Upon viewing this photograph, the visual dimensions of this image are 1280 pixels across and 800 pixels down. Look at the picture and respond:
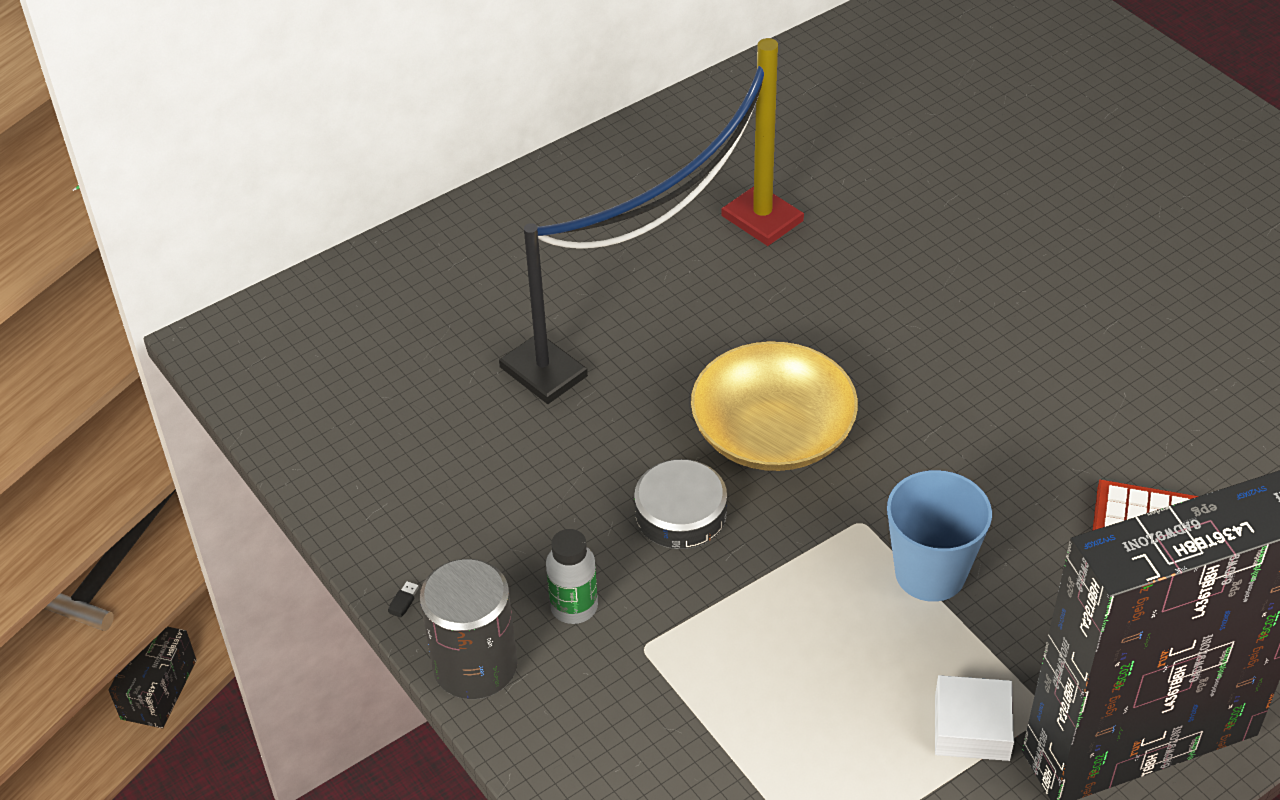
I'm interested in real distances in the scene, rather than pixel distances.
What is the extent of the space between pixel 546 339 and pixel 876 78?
58.7cm

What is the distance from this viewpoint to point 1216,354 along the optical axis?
6.254ft

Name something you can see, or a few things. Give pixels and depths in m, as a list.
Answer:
- can (469,628): 1.574 m
- box (974,718): 1.593 m

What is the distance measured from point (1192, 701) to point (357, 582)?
732 mm

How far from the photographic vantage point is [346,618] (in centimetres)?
246.3

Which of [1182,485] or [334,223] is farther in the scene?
[334,223]

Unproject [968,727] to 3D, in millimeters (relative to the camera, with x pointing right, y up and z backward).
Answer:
(272, -271, -1587)

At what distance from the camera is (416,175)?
2054 mm

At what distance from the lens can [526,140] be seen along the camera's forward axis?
2.124m

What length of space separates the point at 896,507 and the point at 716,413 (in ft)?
0.775

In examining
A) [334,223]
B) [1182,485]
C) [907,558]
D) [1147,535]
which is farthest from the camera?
[334,223]

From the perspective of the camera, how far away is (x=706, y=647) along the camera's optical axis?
5.525ft

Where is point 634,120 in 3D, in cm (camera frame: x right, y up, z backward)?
(-0.6, 31.6, -217.2)

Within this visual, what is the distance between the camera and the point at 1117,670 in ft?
4.717

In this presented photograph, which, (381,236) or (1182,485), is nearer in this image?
(1182,485)

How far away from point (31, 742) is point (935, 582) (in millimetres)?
1320

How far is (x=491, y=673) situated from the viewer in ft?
5.344

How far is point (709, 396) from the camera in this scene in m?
1.856
